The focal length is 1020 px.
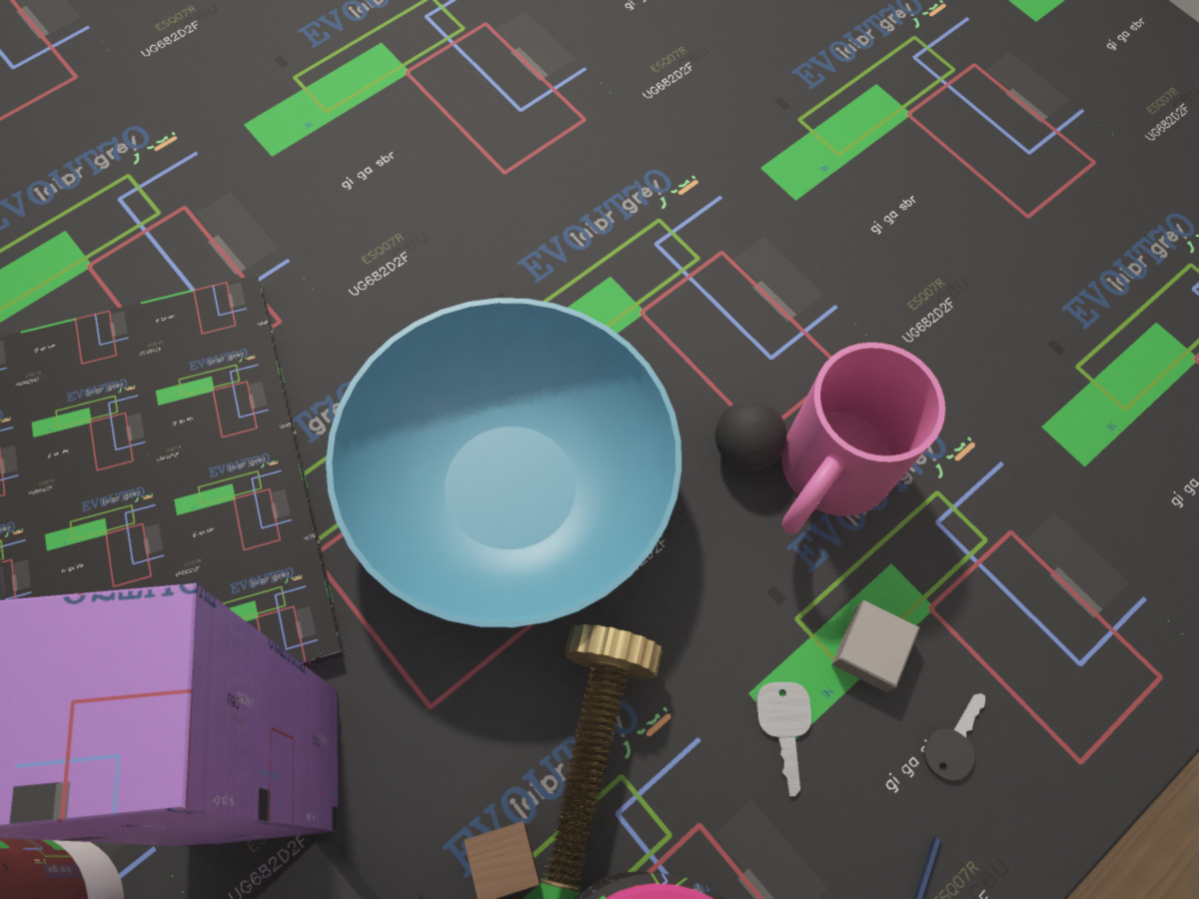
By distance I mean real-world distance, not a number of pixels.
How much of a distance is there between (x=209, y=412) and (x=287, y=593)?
0.118 meters

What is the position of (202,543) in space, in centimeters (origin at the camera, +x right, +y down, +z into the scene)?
(-21.2, 5.0, 54.4)

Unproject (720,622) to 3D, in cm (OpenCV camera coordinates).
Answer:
(6.5, 9.3, 54.9)

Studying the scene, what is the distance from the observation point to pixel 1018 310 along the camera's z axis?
0.628 metres

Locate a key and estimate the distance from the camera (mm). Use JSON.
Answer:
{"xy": [953, 745], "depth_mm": 525}

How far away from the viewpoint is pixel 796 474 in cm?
56.3

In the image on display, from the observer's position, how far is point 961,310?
0.627 m

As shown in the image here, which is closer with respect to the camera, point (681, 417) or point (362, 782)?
point (362, 782)

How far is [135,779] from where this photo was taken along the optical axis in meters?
0.303

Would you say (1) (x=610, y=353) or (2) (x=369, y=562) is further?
(1) (x=610, y=353)

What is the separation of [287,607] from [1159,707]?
462mm

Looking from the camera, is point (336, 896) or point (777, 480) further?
point (777, 480)

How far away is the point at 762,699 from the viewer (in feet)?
1.742

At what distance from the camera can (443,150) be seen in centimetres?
66.0

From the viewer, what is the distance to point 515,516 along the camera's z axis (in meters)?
0.563

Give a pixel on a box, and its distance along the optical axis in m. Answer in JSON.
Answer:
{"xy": [158, 723], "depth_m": 0.309}

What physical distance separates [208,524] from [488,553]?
151mm

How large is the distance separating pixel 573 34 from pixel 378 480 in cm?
35.2

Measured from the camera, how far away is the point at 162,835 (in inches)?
15.80
